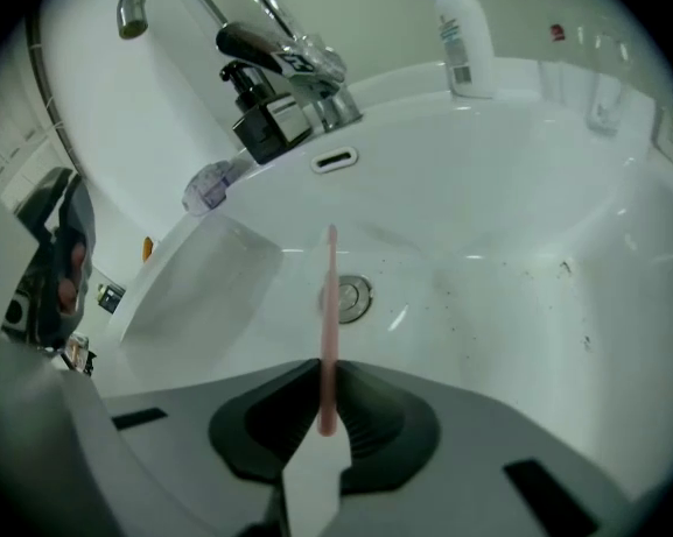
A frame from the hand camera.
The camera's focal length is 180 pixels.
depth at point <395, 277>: 19.0 centimeters.
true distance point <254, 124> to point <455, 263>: 27.8 centimeters.
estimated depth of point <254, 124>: 16.9 centimeters.
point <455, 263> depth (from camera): 16.4 centimeters.
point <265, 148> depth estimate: 19.6 centimeters.
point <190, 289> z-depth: 28.3 centimeters.
